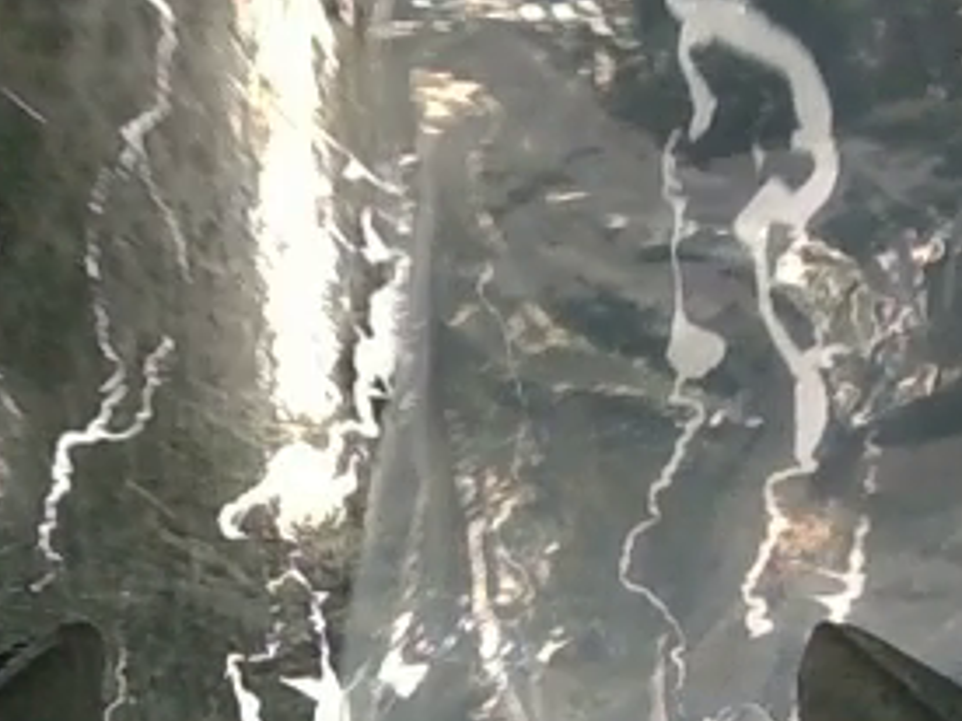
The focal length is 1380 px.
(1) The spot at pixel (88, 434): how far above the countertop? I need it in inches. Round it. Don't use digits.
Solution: Zero inches.
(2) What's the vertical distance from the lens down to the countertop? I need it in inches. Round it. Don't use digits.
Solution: Six inches.
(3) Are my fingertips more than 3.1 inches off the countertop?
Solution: No.
